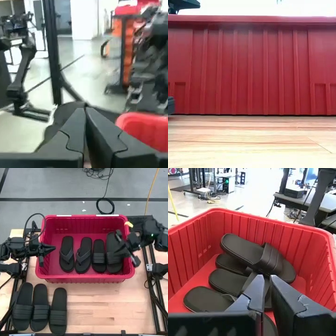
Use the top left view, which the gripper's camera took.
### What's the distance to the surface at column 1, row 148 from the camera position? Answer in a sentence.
It's roughly 1.80 metres from the lens.

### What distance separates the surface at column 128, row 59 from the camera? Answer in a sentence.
I'd say 2.53 metres.

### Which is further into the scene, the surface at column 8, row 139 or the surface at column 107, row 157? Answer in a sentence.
The surface at column 8, row 139 is the more distant one.

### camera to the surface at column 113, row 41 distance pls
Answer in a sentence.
It's about 2.70 metres away.

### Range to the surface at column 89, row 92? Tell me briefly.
Somewhere near 2.89 metres.

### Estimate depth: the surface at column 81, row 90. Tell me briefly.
3.00 metres.

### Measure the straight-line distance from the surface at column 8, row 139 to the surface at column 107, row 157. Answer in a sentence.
The distance is about 2.14 metres.

